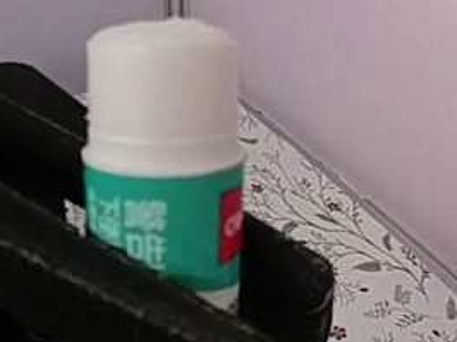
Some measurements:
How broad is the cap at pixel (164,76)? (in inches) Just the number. 0.6
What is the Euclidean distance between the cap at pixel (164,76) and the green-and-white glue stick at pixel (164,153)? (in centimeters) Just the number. 0.8
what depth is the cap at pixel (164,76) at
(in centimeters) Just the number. 5.9
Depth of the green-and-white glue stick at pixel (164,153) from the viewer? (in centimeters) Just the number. 6.1
